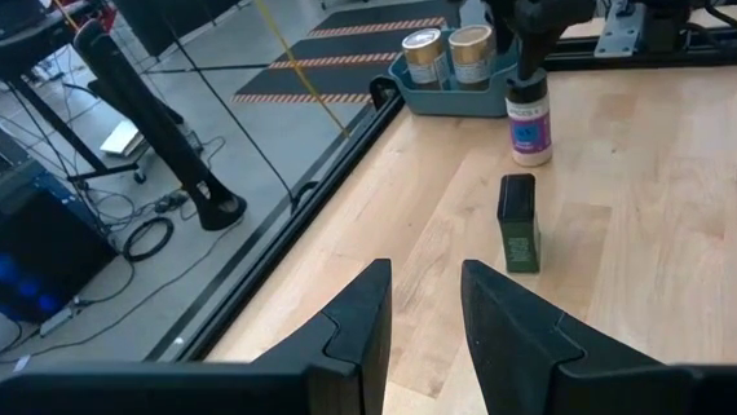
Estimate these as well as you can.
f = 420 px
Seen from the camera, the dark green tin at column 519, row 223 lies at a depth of 0.35 metres.
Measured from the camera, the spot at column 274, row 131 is 2.68 metres away.
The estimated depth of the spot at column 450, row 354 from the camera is 0.36 metres.
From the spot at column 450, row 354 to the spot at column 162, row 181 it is 2.68 metres.
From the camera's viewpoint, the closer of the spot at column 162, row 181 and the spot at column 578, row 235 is the spot at column 578, row 235.
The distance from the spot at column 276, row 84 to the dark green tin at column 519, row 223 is 3.13 metres.
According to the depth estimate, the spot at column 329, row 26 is 3.76 metres from the camera.
